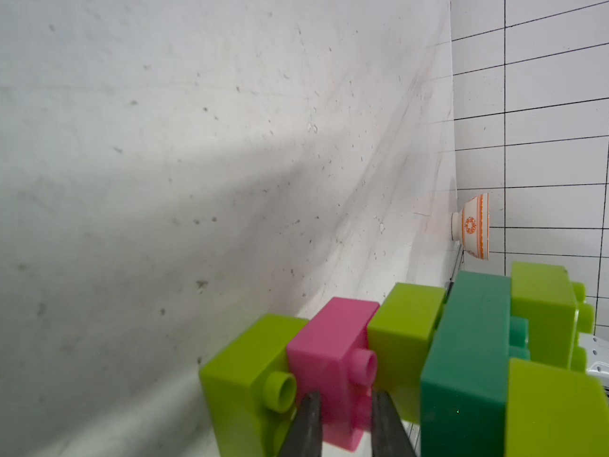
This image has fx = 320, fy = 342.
**Question:** How far apart are the fingertips and the dark green crossbar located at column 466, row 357 in centimeters?
**Answer:** 4.2cm in a straight line.

**Question:** The pink brick — how much sideways and how much up or down to line up in centimeters?
**Answer:** Roughly 0.1cm right and 1.8cm up.

**Question:** Along the gripper's pointing direction, how far is the fingertip plane from the pink brick in centimeters?
**Answer:** The pink brick: 0.5cm.

